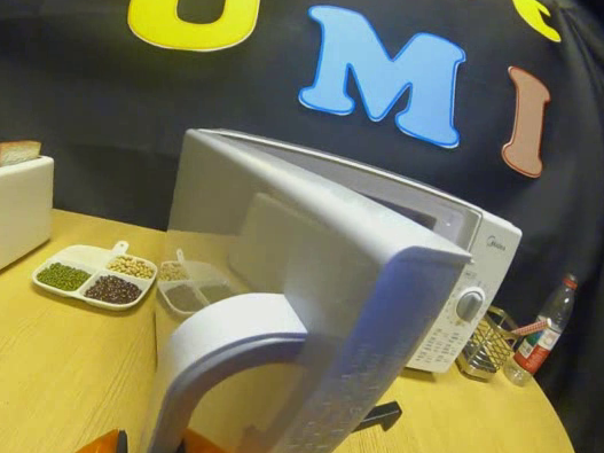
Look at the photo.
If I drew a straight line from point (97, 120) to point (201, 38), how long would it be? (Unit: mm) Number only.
302
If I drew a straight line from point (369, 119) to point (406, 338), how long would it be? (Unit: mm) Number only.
723
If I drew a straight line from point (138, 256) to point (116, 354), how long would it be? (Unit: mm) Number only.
276
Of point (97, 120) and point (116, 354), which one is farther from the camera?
point (97, 120)
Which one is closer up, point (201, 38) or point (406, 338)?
point (406, 338)
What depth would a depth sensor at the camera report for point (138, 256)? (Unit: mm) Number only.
560
